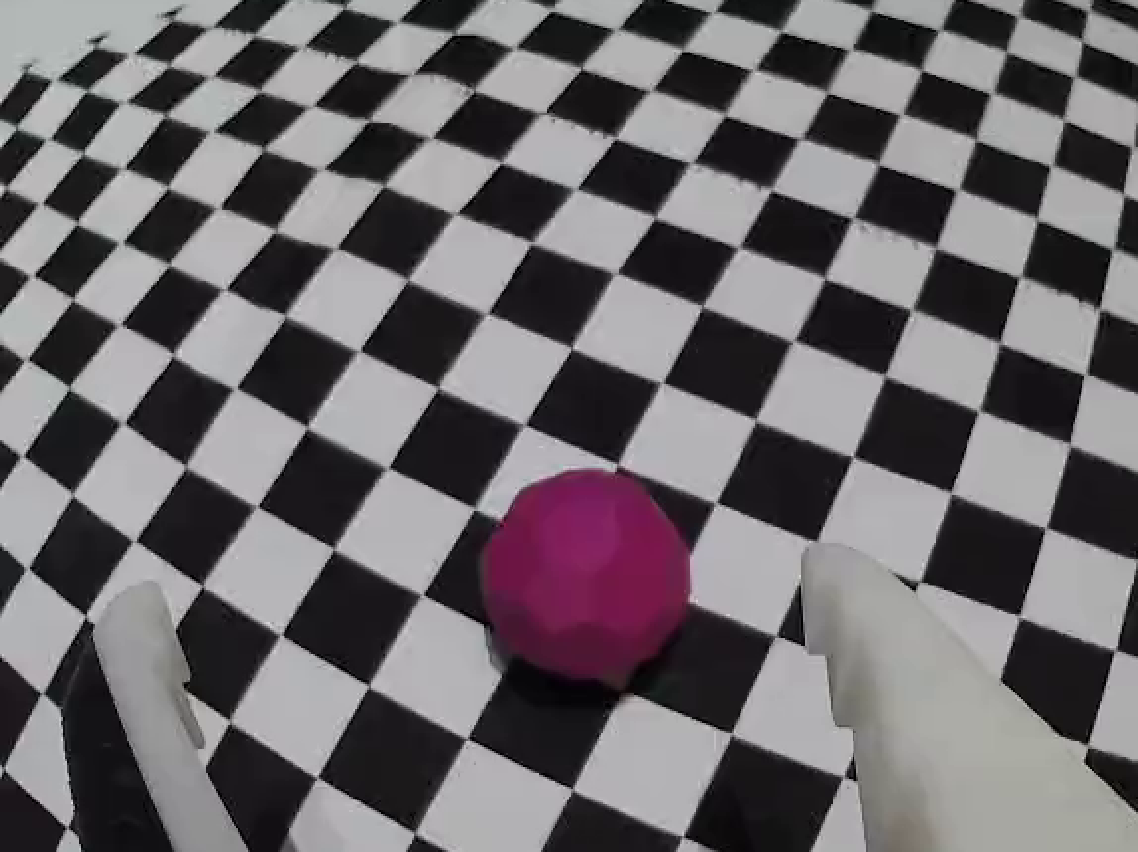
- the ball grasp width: 3.2 centimetres
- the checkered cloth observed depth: 23.6 centimetres
